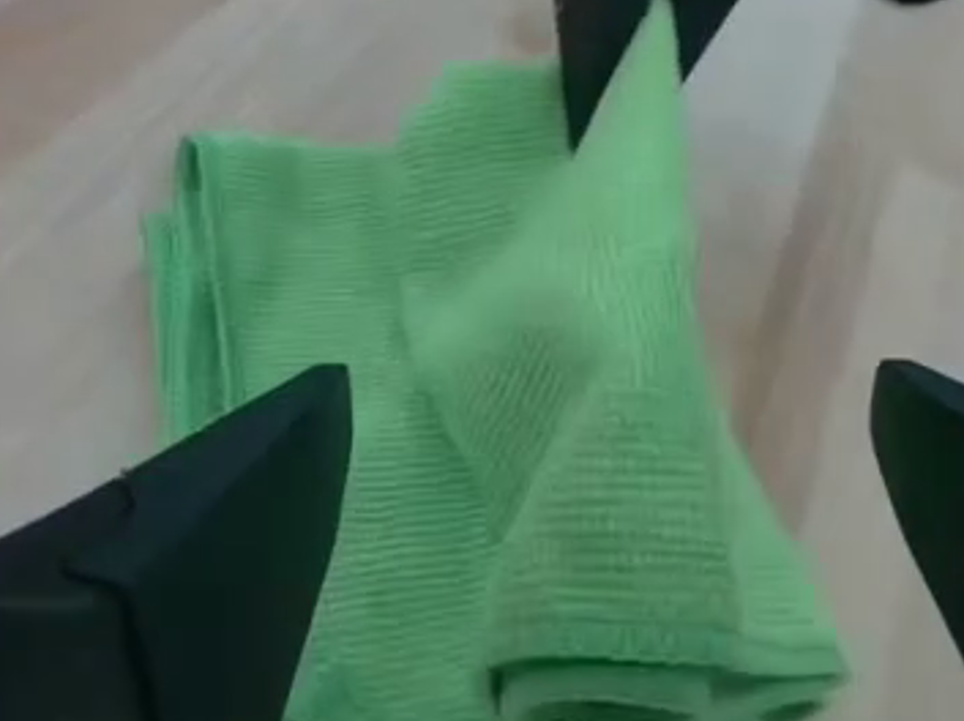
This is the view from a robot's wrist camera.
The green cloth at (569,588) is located 4.1 centimetres from the end effector's fingertips.
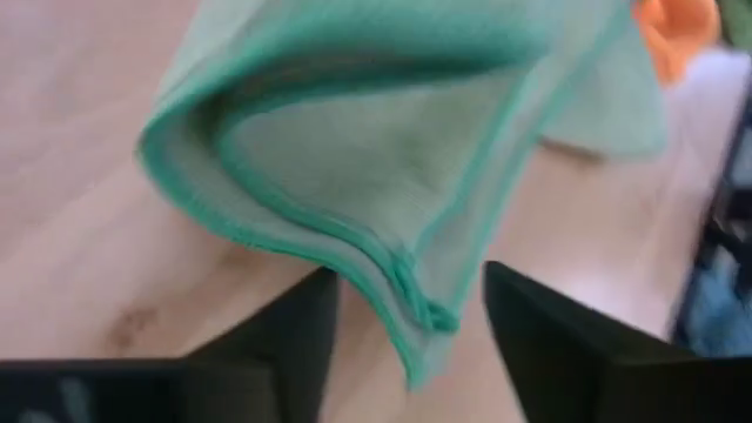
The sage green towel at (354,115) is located 8.8 centimetres from the end effector's fingertips.
